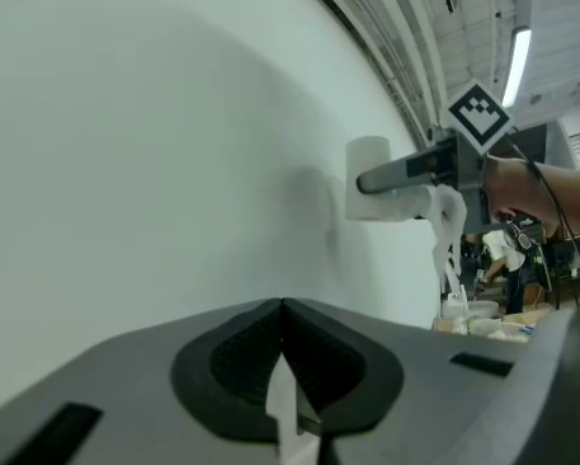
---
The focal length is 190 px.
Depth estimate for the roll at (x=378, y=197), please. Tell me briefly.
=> Depth: 203 mm.
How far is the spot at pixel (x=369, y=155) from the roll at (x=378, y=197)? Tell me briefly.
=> Approximately 55 mm.
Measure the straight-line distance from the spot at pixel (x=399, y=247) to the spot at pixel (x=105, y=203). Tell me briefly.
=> Roughly 597 mm.
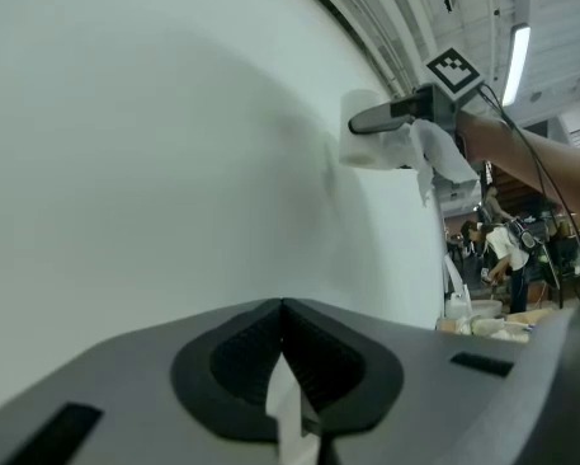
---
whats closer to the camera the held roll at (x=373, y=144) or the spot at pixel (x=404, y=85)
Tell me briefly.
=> The held roll at (x=373, y=144) is closest.
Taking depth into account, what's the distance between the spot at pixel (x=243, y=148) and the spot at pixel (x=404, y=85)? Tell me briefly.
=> Close to 1825 mm.
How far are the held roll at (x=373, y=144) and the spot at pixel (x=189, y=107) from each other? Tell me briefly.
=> It's about 222 mm.
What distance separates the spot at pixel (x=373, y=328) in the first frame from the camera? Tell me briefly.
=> Maybe 77 mm.
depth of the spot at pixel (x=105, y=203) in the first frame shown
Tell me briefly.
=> Looks like 83 mm.
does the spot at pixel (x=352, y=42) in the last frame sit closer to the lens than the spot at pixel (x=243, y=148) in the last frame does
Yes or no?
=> no
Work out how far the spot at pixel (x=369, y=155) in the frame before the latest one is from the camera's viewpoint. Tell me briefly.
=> I'd estimate 212 mm.
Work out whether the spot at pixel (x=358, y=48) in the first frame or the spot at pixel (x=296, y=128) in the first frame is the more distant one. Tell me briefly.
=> The spot at pixel (x=358, y=48) in the first frame is further away.
